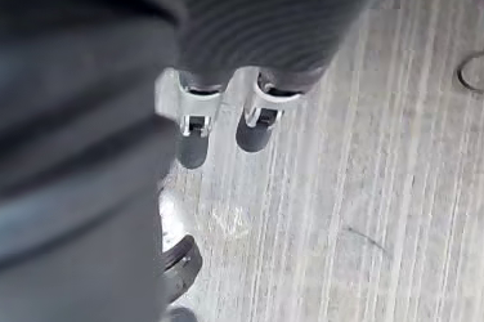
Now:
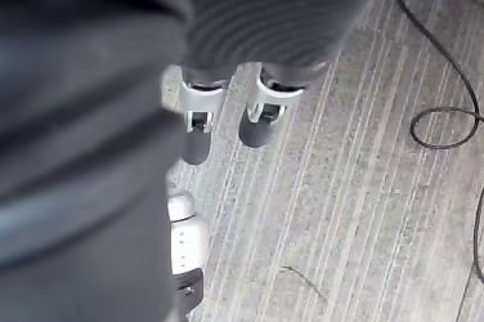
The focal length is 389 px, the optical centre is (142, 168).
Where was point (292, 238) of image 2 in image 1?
[348, 199]
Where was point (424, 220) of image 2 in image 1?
[481, 162]
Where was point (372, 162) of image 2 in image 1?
[420, 109]
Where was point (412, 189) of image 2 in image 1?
[465, 132]
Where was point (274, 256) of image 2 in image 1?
[332, 220]
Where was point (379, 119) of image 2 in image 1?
[421, 63]
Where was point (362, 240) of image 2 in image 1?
[420, 190]
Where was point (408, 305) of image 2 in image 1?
[477, 249]
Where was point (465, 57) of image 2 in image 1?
out of view
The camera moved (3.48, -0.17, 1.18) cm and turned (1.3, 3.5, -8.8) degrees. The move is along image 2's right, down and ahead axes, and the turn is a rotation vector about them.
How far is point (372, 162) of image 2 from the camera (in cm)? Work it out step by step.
Match in image 1: (420, 109)
Lens distortion: small
Without the rotation = (420, 109) rotated by (-1.3, -3.5, 8.8) degrees = (390, 160)
Shift in x = 390 - 372 = 18 px
Pixels from centre = 390 - 142 = 248 px
Depth = (focal length · move right - pixels from centre · move ahead) / shift = (389 · 3.48 - 248 · 1.18) / 18 = (1353.72 - 292.64) / 18 = 1061.08 / 18 = 58.9 cm
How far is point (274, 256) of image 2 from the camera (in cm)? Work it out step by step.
Match in image 1: (332, 220)
Lens distortion: small
Without the rotation = (332, 220) rotated by (-1.3, -3.5, 8.8) degrees = (294, 254)
Shift in x = 294 - 274 = 20 px
Pixels from centre = 294 - 142 = 152 px
Depth = (focal length · move right - pixels from centre · move ahead) / shift = (389 · 3.48 - 152 · 1.18) / 20 = (1353.72 - 179.36) / 20 = 1174.36 / 20 = 58.7 cm
